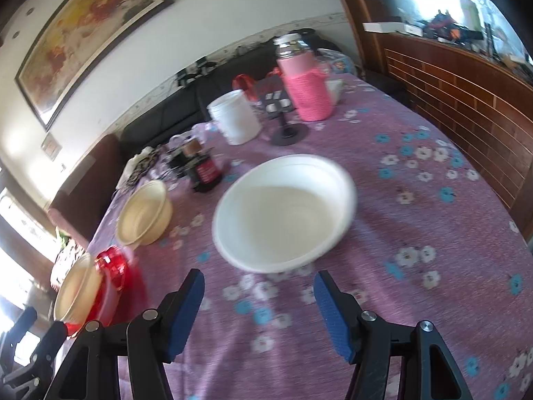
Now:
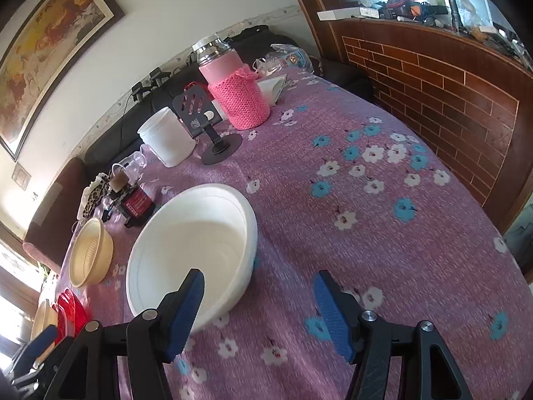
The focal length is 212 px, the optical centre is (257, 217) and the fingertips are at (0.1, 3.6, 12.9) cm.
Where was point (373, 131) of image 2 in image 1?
[423, 136]
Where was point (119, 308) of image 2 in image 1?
[180, 266]
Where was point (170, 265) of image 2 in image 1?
[255, 222]
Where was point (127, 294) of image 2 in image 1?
[215, 244]
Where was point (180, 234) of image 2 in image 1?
[266, 196]
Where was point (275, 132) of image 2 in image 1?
[343, 126]
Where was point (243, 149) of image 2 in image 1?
[313, 136]
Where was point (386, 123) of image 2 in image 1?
[433, 131]
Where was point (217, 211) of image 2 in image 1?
[307, 179]
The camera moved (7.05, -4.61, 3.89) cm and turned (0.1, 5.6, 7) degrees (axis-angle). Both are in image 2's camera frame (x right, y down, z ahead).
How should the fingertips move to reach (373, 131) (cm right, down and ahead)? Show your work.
Same point in image 1: (423, 136)
Lens distortion: too large to triangulate
Estimated depth ≈ 21.7 cm
Right of the camera ≈ 14.2 cm
Down from the camera ≈ -10.6 cm
Offset = (right, down, depth) - fingertips = (14.2, -10.6, 21.7) - (0.1, 3.6, 12.9) = (14.1, -14.2, 8.8) cm
Between the fingers? no
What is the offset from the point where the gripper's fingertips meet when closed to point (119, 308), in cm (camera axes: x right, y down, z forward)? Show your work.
Same point in image 1: (180, 266)
Lens distortion: too large to triangulate
Estimated depth ≈ 24.3 cm
Right of the camera ≈ -20.5 cm
Down from the camera ≈ 13.5 cm
Offset = (right, down, depth) - fingertips = (-20.5, 13.5, 24.3) - (0.1, 3.6, 12.9) = (-20.6, 9.9, 11.4) cm
Between the fingers? no
